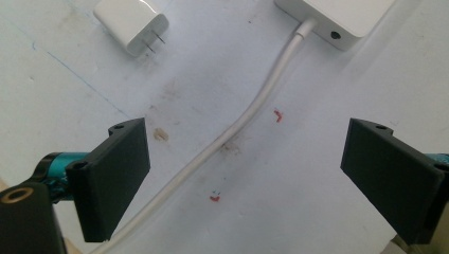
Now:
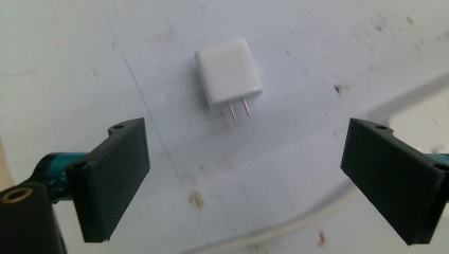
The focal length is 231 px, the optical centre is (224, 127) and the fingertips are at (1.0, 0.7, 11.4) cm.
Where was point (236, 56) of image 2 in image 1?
out of view
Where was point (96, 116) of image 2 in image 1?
[51, 111]
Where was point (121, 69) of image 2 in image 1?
[50, 63]
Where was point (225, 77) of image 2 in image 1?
[126, 19]
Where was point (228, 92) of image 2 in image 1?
[134, 31]
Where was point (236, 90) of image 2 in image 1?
[141, 26]
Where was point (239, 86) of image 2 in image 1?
[142, 20]
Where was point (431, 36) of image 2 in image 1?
out of view
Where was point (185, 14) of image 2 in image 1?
out of view
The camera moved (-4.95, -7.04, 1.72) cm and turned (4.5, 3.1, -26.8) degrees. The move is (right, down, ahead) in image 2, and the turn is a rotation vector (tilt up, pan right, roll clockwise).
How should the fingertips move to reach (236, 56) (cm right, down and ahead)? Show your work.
In image 1: out of view, so can't triangulate
Estimated depth ~ 19.0 cm
Right of the camera = (x - centre x) * depth / focal length = (236 - 224) * 19.0 / 231 = 1.0 cm
Down from the camera = (y - centre y) * depth / focal length = (56 - 127) * 19.0 / 231 = -5.8 cm
From the fingertips = (right, down, depth) - fingertips = (1.0, -5.8, 19.0) - (1.0, 0.7, 11.4) = (0.0, -6.5, 7.6) cm
Between the fingers? no
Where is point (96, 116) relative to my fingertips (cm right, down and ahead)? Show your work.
In image 1: (51, 111)
Lens distortion: small
Without the rotation = (51, 111) rotated by (-4.5, -3.1, 26.8) degrees = (57, 47)
Parallax in y = 47 - 116 = -69 px
Pixels from centre = 47 - 127 = -80 px
Depth = (focal length * move down - pixels from centre * move ahead) / parallax = (231 * (-7.04) - (-80) * 1.72) / (-69) = (-1626.24 - (-137.6)) / (-69) = -1488.64 / (-69) = 21.6 cm
Right of the camera = (x - centre x) * depth / focal length = (96 - 224) * 21.6 / 231 = -12.0 cm
Down from the camera = (y - centre y) * depth / focal length = (116 - 127) * 21.6 / 231 = -1.0 cm
From the fingertips = (right, down, depth) - fingertips = (-12.0, -1.0, 21.6) - (1.0, 0.7, 11.4) = (-13.0, -1.7, 10.2) cm
Between the fingers? no
